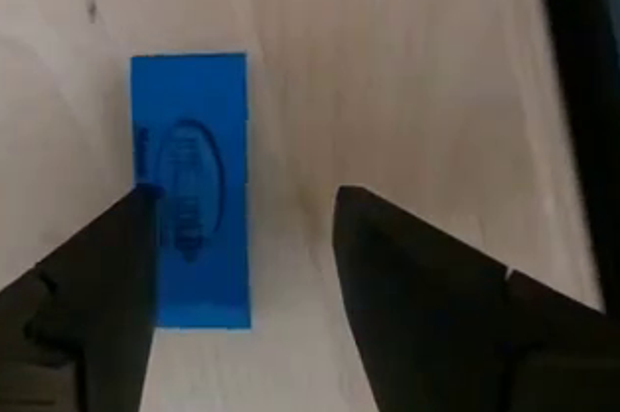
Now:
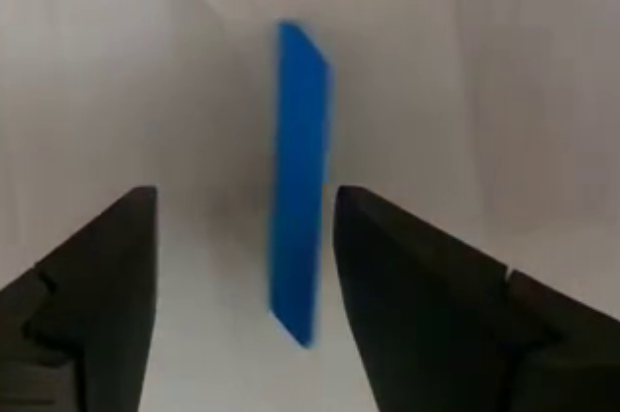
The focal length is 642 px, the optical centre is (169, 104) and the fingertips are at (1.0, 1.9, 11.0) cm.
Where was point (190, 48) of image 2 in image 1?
[13, 89]
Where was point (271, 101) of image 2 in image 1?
[102, 133]
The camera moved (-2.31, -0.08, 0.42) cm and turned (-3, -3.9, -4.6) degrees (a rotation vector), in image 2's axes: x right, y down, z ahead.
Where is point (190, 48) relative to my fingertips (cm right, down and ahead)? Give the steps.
Match in image 1: (13, 89)
Lens distortion: small
With the camera's turn undone = (13, 89) rotated by (3, 3.9, 4.6) degrees = (61, 45)
Shift in x = 61 − 190 = -129 px
Pixels from centre = 61 − 169 = -108 px
Depth = (focal length × move right − pixels from centre × move ahead) ÷ shift = (642 × (-2.31) − (-108) × 0.42) ÷ (-129) = (-1483.02 − (-45.36)) ÷ (-129) = -1437.66 ÷ (-129) = 11.1 cm
Right of the camera = (x − centre x) × depth ÷ focal length = (190 − 169) × 11.1 ÷ 642 = 0.4 cm
Down from the camera = (y − centre y) × depth ÷ focal length = (48 − 104) × 11.1 ÷ 642 = -1.0 cm
Offset = (right, down, depth) − fingertips = (0.4, -1.0, 11.1) − (1.0, 1.9, 11.0) = (-0.6, -2.9, 0.1) cm
Between the fingers? no
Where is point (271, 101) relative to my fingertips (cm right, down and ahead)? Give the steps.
Match in image 1: (102, 133)
Lens distortion: small
With the camera's turn undone = (102, 133) rotated by (3, 3.9, 4.6) degrees = (145, 96)
Shift in x = 145 − 271 = -126 px
Pixels from centre = 145 − 169 = -24 px
Depth = (focal length × move right − pixels from centre × move ahead) ÷ shift = (642 × (-2.31) − (-24) × 0.42) ÷ (-126) = (-1483.02 − (-10.08)) ÷ (-126) = -1472.94 ÷ (-126) = 11.7 cm
Right of the camera = (x − centre x) × depth ÷ focal length = (271 − 169) × 11.7 ÷ 642 = 1.9 cm
Down from the camera = (y − centre y) × depth ÷ focal length = (101 − 104) × 11.7 ÷ 642 = -0.1 cm
Offset = (right, down, depth) − fingertips = (1.9, -0.1, 11.7) − (1.0, 1.9, 11.0) = (0.9, -2.0, 0.7) cm
Between the fingers? maybe
